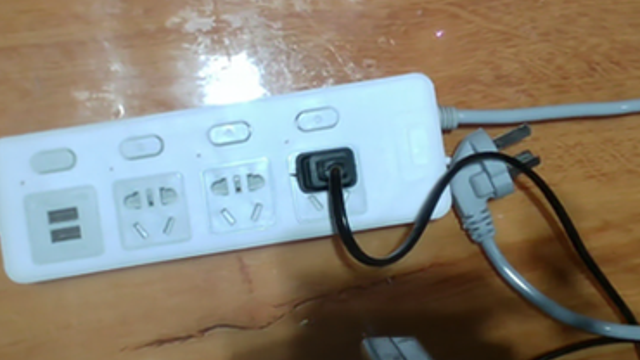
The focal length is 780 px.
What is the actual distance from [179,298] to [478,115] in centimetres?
17.6

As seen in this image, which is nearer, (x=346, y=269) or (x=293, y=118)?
(x=293, y=118)

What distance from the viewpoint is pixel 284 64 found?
0.398 metres

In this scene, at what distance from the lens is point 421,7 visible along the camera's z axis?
40.4 centimetres

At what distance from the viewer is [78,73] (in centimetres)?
39.0

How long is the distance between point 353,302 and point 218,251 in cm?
7.8

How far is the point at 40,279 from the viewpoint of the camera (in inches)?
14.13

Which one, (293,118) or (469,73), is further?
(469,73)

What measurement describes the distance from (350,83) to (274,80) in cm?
4.6

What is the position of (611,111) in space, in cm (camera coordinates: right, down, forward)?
(14.4, -3.4, 40.3)

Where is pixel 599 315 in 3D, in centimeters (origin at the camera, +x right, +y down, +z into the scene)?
(14.0, 6.8, 40.9)

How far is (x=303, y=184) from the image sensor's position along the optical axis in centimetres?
36.6

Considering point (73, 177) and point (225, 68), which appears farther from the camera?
point (225, 68)

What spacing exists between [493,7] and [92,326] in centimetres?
26.0

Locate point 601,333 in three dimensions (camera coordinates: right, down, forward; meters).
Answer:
(0.133, 0.073, 0.386)

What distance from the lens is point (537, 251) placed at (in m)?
0.407

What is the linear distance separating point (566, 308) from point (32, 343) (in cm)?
26.5

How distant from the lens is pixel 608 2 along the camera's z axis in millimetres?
410

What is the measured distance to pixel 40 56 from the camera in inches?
15.32

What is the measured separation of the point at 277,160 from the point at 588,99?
0.164 m

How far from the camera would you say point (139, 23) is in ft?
1.290
